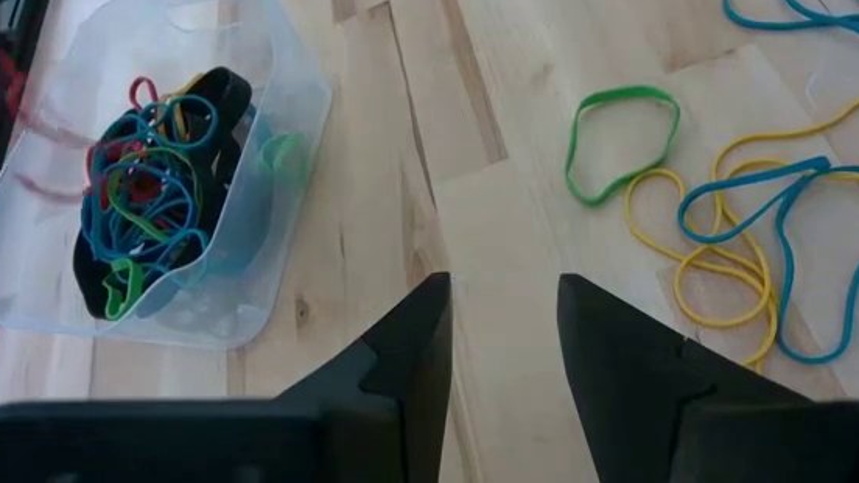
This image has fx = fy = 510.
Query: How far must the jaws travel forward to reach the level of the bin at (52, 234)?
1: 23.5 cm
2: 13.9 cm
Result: 1
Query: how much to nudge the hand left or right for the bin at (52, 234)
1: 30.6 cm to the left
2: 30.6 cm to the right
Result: 1
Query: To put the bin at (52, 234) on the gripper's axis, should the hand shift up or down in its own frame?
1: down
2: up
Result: 1
